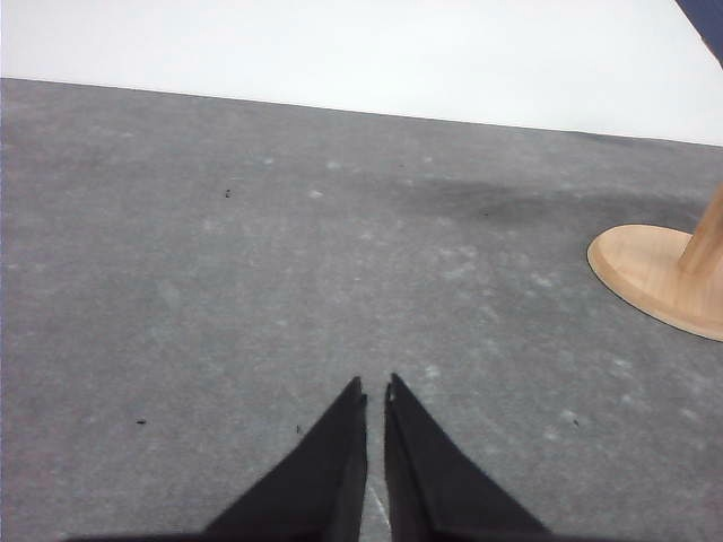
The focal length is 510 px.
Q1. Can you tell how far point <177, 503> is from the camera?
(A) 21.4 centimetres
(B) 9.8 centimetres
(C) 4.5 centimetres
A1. A

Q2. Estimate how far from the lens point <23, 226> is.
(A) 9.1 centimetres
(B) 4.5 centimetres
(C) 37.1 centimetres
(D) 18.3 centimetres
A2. C

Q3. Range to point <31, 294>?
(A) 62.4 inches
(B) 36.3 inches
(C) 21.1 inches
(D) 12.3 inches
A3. D

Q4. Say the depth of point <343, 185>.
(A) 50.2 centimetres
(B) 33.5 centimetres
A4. A

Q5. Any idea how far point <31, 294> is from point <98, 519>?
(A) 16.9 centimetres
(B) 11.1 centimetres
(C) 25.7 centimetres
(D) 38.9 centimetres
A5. A

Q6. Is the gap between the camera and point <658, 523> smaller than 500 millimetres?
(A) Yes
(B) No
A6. A

